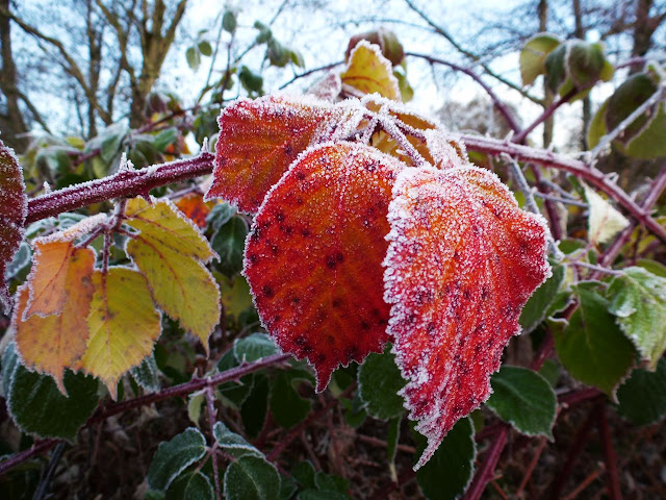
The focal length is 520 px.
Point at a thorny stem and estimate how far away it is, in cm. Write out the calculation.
Position in the image: (118, 186)
Opposite edges: (28, 209), (213, 157)
Size in pixels = √((213 - 28)² + (209 - 157)²) = 192 px
Real size ≈ 4.3 cm
Distance from the camera = focal length · real size / size in pixels = 520 · 4.3 / 192 = 11.6 cm
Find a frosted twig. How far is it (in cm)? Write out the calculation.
Position in the image: (530, 200)
Opposite edges: (505, 153), (560, 259)
Size in pixels = √((560 - 505)² + (259 - 153)²) = 119 px
Real size ≈ 4.2 cm
Distance from the camera = focal length · real size / size in pixels = 520 · 4.2 / 119 = 18.4 cm
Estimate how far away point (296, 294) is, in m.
0.103
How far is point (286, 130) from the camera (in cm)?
11.4
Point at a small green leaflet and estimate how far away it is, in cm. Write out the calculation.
Position in the image: (593, 342)
Opposite edges: (575, 285), (610, 395)
Size in pixels = √((610 - 575)² + (395 - 285)²) = 115 px
Real size ≈ 4.0 cm
Distance from the camera = focal length · real size / size in pixels = 520 · 4.0 / 115 = 18.1 cm
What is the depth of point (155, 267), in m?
0.159
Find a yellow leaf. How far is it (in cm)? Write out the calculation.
Position in the image: (175, 266)
Opposite edges: (139, 198), (207, 352)
Size in pixels = √((207 - 139)² + (352 - 198)²) = 168 px
Real size ≈ 5.1 cm
Distance from the camera = focal length · real size / size in pixels = 520 · 5.1 / 168 = 15.8 cm
